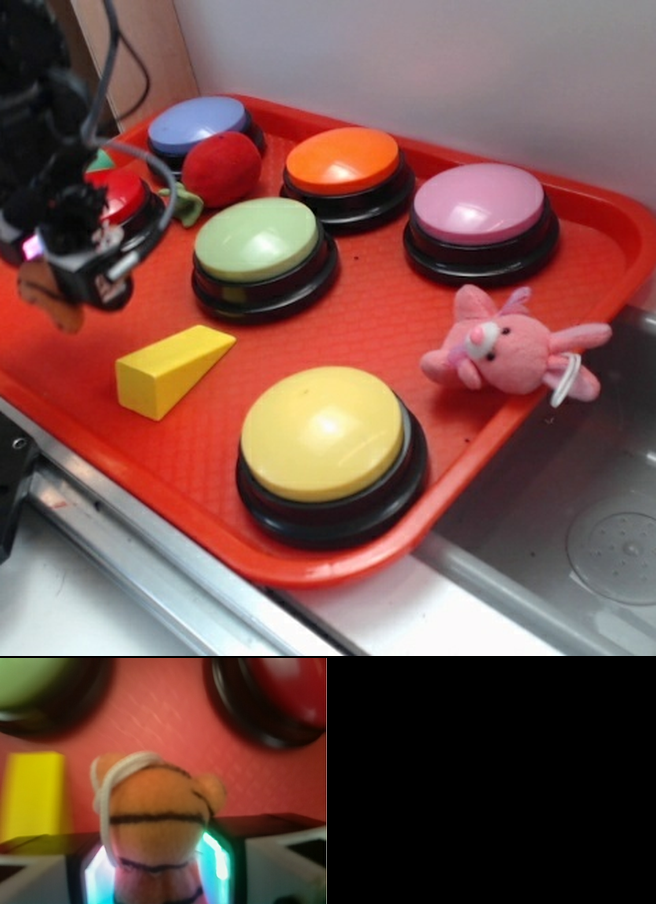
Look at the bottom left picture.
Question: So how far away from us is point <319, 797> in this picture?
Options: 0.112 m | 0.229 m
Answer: 0.112 m

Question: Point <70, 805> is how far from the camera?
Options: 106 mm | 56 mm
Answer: 106 mm

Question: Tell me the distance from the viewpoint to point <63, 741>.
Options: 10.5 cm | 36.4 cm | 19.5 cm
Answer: 10.5 cm

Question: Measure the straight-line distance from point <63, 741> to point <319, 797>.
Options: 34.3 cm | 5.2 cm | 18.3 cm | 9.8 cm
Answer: 18.3 cm

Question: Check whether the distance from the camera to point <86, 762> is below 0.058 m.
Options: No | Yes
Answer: No

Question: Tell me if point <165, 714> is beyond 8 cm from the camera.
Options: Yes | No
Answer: Yes

